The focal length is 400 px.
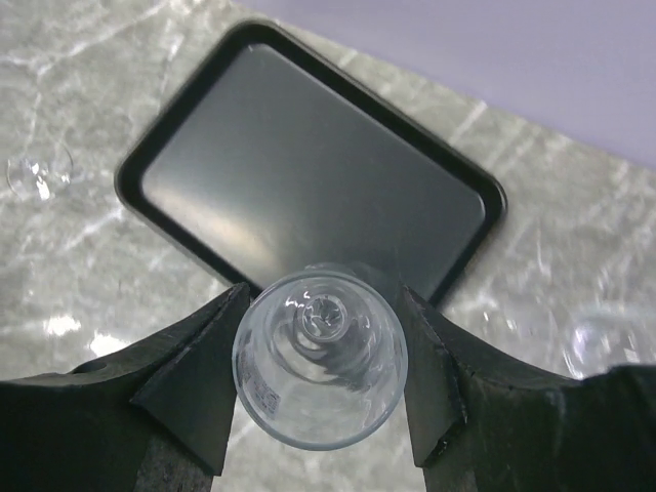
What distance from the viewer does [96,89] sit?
1.418 feet

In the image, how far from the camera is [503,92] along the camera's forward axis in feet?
1.374

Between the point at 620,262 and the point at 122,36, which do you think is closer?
the point at 620,262

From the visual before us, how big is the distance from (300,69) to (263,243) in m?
0.191

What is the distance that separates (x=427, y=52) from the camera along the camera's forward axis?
423mm

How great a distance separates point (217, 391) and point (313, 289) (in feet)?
0.167

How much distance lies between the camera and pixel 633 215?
1.358 feet

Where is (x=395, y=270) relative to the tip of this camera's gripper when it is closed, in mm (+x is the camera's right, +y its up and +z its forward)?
(65, -8, 259)

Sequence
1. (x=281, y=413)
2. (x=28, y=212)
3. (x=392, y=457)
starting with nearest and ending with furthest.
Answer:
(x=281, y=413) → (x=392, y=457) → (x=28, y=212)

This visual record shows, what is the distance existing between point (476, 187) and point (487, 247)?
0.063m

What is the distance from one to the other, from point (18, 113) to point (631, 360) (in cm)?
68.9

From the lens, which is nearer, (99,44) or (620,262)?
(620,262)

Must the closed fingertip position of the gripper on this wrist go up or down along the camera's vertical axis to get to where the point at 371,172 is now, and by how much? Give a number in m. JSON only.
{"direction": "up", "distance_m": 0.093}

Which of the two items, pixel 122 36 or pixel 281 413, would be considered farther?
pixel 122 36

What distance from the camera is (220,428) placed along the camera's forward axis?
0.112 m

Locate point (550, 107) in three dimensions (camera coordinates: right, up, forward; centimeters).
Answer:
(22.5, 14.3, 41.8)

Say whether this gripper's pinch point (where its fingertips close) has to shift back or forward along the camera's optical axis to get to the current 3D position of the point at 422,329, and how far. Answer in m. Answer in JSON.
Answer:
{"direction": "back", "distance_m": 0.048}

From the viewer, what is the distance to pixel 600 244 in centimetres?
41.1

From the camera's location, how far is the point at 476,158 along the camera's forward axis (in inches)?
16.58

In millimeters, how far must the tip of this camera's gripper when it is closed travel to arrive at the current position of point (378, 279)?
263

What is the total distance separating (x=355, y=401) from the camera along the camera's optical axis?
137 millimetres

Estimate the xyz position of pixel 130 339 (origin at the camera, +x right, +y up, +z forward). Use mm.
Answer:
(-207, -96, 403)

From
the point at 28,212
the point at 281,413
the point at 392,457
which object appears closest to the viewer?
the point at 281,413

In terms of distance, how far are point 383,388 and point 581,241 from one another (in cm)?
36.7

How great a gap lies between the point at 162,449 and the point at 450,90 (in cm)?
43.8

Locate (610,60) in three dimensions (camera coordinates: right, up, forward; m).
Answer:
(0.295, 0.197, 0.428)

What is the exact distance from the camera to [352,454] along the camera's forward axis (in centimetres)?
39.0
